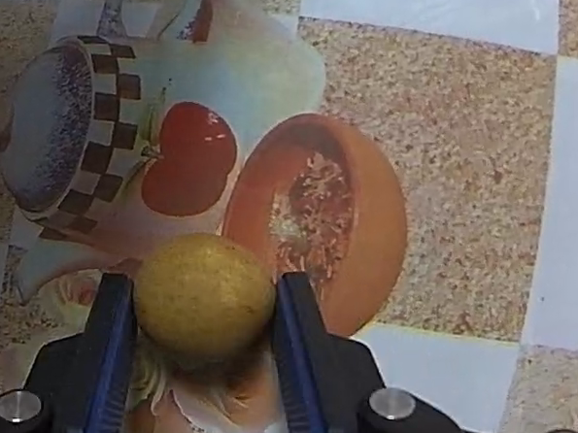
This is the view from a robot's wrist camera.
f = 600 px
Prompt: Pulling the yellow-green fruit at (x=202, y=293) toward the side edge of the photo it's closest to: right or left?
Response: left

Prompt: To centre the yellow-green fruit at (x=202, y=293) by extending the frame, which side should I extend, left or right?
Response: left

